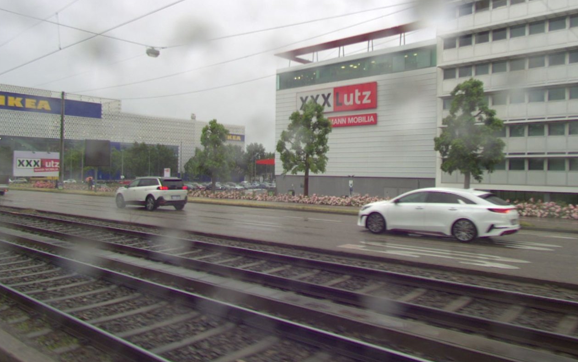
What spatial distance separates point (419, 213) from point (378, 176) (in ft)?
217

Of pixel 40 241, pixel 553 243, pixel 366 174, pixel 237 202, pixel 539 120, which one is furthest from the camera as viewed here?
pixel 366 174

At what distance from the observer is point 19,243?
1153 cm

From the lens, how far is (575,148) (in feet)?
146

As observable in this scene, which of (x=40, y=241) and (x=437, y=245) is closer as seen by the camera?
(x=40, y=241)

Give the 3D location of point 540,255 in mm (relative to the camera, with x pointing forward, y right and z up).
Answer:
(10427, 5641, -1602)

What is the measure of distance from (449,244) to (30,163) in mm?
82008

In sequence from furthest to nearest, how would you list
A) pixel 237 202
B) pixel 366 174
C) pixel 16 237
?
1. pixel 366 174
2. pixel 237 202
3. pixel 16 237

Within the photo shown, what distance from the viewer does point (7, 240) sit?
38.7 feet

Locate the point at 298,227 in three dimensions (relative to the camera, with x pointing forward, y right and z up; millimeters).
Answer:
(15806, 315, -1546)

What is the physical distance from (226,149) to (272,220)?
926 inches

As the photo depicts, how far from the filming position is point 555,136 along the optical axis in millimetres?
45557

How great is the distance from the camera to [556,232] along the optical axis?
15.5 metres

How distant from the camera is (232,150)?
41431 millimetres

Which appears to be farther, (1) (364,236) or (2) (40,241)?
(1) (364,236)

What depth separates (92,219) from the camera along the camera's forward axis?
1660 cm

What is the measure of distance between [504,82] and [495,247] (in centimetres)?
4260

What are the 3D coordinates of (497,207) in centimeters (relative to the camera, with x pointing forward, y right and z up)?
(1180, 531, -65)

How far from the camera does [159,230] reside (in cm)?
1385

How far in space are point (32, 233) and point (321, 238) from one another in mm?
8374

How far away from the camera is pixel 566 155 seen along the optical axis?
144 ft

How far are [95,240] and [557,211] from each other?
1788 centimetres

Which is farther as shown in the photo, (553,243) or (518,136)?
(518,136)
